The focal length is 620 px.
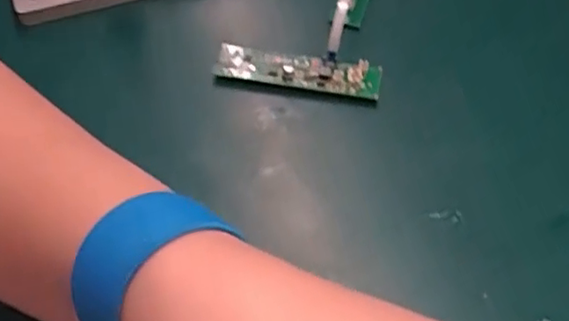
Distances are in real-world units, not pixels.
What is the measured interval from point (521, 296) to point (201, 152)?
15.9cm

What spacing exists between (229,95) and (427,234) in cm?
12.2

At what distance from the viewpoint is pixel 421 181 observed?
28.9 cm

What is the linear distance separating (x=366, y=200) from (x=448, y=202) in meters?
0.04

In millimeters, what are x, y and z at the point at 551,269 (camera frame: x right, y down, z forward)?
(119, 49, 276)

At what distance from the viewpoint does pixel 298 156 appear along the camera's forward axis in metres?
0.29

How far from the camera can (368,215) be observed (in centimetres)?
27.8

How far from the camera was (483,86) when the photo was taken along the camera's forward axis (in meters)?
0.37

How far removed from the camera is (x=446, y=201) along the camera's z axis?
28.6cm

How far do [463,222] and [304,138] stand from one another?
3.26 inches

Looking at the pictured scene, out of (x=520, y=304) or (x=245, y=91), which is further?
(x=245, y=91)

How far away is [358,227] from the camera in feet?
0.90

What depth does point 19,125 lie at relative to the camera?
188 mm

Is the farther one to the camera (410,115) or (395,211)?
(410,115)

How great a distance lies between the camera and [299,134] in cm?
29.4

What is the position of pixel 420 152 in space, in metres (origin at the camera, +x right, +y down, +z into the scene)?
(0.066, -0.004, 0.299)

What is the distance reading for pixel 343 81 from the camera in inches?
11.78

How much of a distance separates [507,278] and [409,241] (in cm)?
4.5

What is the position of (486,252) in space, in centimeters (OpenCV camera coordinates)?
(9.0, 4.1, 27.6)

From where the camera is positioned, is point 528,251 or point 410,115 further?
point 410,115

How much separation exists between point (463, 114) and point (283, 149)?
110 mm
